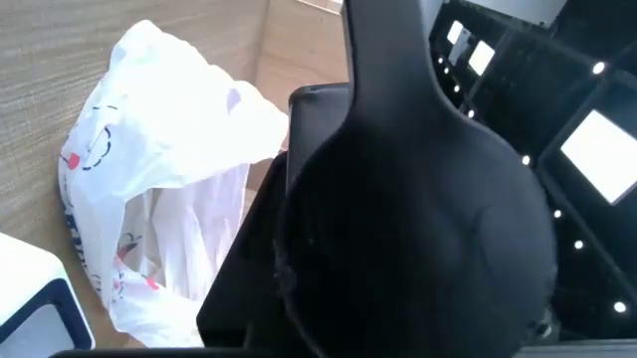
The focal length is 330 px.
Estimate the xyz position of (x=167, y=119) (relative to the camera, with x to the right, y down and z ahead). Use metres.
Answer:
(-0.112, -0.041, 0.242)

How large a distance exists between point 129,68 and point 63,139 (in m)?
0.073

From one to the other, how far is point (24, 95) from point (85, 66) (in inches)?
1.77

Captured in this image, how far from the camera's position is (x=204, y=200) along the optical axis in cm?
44.6

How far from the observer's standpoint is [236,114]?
0.263 meters

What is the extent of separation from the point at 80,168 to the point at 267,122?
0.464 ft

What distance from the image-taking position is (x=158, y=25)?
0.905 feet

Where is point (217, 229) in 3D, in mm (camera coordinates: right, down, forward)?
(-144, 77, 464)

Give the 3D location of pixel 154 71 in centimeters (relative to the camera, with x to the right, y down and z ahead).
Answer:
(-12.9, -8.2, 25.6)

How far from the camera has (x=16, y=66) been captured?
17.3cm

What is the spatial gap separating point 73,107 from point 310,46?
0.513 meters

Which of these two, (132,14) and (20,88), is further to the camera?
(132,14)

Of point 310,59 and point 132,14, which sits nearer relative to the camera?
point 132,14

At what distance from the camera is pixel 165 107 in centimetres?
24.4

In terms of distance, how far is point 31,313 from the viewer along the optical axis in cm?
17.2

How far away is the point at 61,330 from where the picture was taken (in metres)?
0.201

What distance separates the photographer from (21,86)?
0.179 m

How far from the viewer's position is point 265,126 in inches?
10.69

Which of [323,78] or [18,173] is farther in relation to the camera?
[323,78]

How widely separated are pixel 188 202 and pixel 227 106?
219mm

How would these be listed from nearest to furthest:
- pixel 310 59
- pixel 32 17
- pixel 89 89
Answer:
pixel 32 17 < pixel 89 89 < pixel 310 59

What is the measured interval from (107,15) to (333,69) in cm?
50.2

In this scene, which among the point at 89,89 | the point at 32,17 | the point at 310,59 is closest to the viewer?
the point at 32,17
